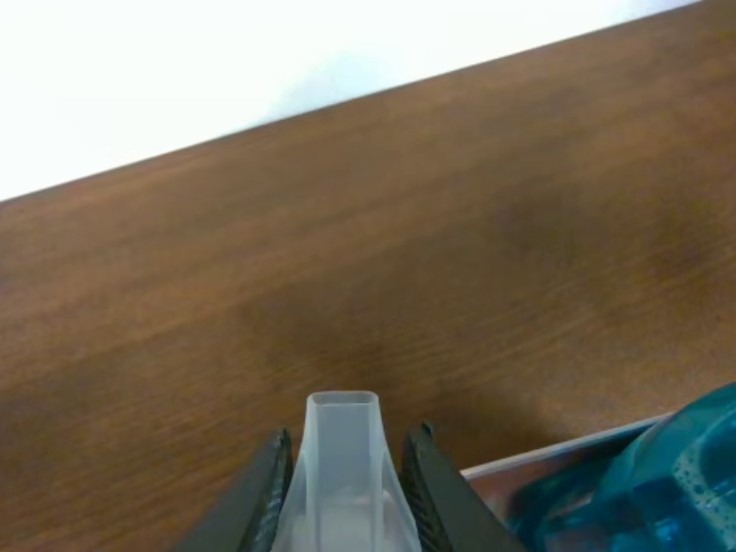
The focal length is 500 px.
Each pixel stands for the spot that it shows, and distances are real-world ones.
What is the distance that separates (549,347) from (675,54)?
1.089ft

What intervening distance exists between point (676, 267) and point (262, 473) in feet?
1.046

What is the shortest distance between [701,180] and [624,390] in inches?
7.29

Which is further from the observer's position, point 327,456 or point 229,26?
point 229,26

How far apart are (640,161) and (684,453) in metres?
0.302

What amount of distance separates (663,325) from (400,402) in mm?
160

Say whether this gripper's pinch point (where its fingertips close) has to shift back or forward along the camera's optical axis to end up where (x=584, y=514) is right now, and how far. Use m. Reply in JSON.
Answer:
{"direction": "forward", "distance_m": 0.068}

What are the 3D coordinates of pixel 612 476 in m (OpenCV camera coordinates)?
(0.073, 0.060, 0.150)

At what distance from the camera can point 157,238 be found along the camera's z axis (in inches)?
12.69

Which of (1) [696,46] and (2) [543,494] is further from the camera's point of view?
(1) [696,46]

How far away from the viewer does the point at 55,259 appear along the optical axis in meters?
0.312

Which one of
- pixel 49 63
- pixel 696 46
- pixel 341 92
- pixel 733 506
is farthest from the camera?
pixel 696 46

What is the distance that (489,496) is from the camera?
0.752 ft

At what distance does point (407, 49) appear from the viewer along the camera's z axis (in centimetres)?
39.2

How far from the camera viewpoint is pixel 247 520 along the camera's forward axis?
61mm

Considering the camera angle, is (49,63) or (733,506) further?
(49,63)

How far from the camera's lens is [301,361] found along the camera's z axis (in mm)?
275

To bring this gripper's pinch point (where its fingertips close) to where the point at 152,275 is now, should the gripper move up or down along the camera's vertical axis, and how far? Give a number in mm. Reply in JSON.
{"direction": "up", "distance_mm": 34}

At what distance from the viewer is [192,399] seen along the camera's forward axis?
0.262 metres

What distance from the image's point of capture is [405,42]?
38.6 cm

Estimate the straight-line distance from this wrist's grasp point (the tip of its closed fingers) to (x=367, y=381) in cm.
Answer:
17.6

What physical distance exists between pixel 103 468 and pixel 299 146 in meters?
0.247

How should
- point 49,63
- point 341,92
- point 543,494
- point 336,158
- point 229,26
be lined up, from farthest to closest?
1. point 341,92
2. point 336,158
3. point 229,26
4. point 49,63
5. point 543,494

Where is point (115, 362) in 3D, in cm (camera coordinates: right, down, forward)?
(-14.1, 4.9, 27.3)

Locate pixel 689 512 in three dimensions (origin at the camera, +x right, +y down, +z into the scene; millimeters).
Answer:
(73, 54, 115)

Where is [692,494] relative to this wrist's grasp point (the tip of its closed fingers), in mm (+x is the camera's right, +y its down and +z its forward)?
(78, 16, 19)

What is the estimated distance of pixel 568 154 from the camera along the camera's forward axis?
370 millimetres
